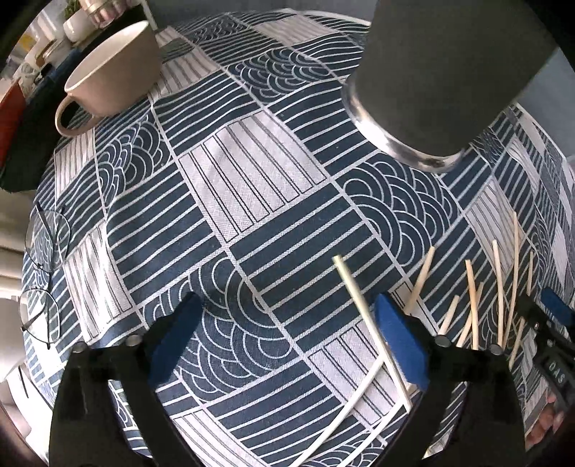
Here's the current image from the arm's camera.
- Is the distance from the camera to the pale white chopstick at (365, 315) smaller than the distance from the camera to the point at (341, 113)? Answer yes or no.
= Yes.
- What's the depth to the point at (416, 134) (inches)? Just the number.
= 4.5
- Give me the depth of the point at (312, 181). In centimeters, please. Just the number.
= 13.0
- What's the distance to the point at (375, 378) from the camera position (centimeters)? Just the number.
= 10.3
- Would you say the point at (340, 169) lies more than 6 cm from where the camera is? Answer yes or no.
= Yes.
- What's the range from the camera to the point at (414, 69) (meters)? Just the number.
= 0.076
